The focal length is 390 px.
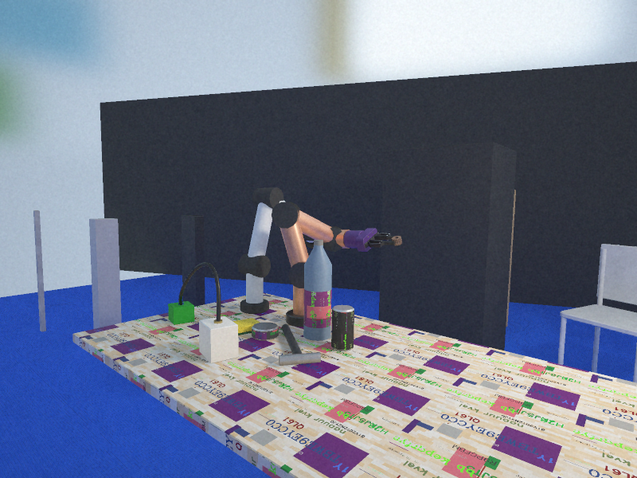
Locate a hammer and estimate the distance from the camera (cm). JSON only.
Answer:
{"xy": [296, 351], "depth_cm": 105.7}

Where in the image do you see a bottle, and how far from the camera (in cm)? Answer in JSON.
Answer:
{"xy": [318, 294], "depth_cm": 119.7}

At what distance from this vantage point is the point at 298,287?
1335mm

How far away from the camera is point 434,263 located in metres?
2.629

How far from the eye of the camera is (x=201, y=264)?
3.768 ft

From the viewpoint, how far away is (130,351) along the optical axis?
1103 mm

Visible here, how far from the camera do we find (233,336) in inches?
41.66

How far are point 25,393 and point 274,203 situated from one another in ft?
6.183

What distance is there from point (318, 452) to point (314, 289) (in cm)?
56.5

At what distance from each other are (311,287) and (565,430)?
2.317 feet

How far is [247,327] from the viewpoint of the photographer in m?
1.263

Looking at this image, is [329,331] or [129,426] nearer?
[329,331]

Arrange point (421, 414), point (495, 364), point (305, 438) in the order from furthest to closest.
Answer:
point (495, 364) → point (421, 414) → point (305, 438)

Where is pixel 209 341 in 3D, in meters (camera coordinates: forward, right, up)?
(1.028, -0.288, -0.271)

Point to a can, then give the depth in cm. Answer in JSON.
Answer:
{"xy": [342, 327], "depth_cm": 111.8}

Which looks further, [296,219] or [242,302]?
[242,302]

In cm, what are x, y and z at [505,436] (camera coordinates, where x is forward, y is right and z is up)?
(72.8, 35.0, -36.9)

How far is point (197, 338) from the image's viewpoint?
121.9 cm

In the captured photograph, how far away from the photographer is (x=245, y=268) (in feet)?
4.903

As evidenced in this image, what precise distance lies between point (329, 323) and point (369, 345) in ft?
0.463
